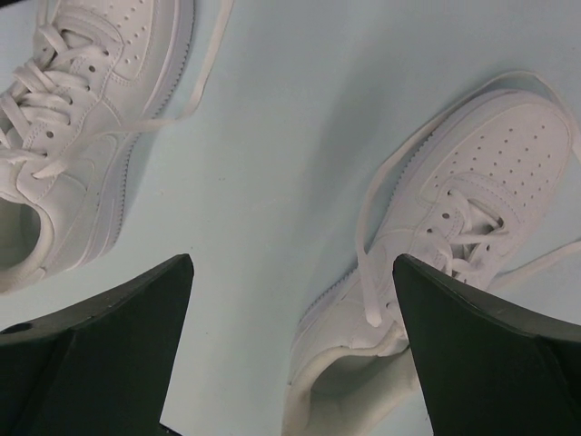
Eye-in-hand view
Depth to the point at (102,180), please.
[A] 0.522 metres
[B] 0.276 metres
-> [B] 0.276 metres
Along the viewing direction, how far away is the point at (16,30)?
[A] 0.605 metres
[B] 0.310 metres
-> [B] 0.310 metres
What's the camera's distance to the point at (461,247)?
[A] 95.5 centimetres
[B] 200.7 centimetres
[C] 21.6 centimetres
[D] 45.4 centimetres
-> [C] 21.6 centimetres
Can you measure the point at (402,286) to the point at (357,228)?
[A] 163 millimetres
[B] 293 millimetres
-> [A] 163 millimetres
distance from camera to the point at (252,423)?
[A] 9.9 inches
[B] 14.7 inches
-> [B] 14.7 inches
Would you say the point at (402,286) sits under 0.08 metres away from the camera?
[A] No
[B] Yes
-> [A] No
